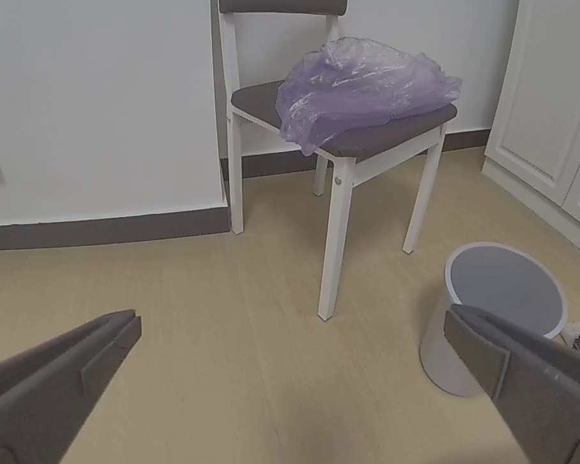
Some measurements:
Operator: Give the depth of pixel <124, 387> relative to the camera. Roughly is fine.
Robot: ~60 cm
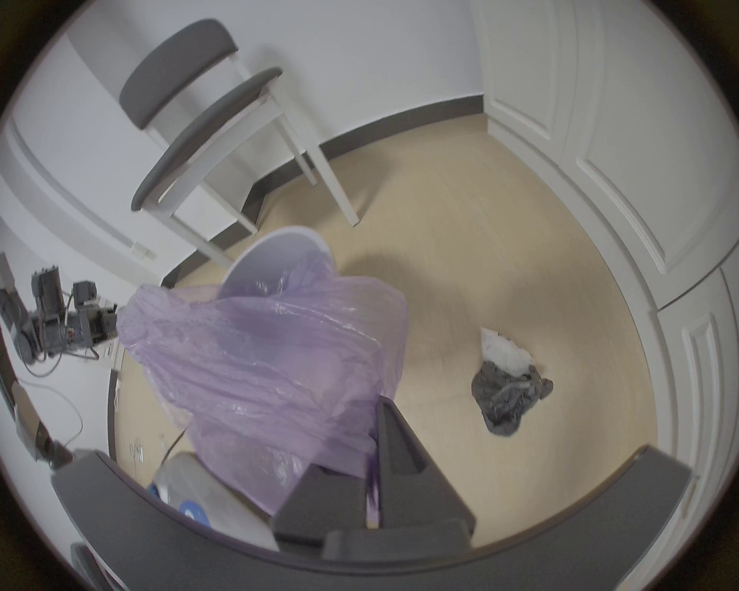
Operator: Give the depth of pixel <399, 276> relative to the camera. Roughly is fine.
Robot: ~45 cm
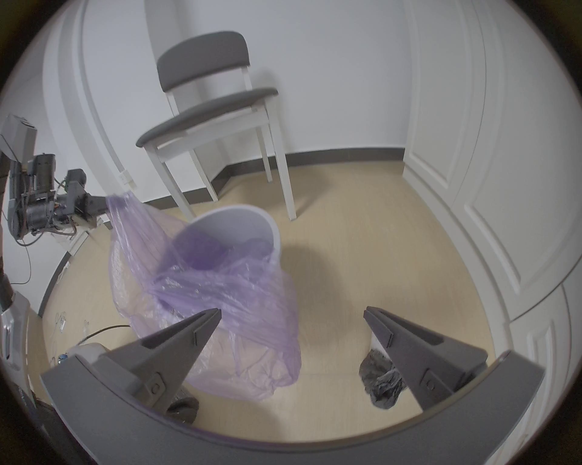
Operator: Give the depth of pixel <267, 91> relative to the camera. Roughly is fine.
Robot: ~29 cm
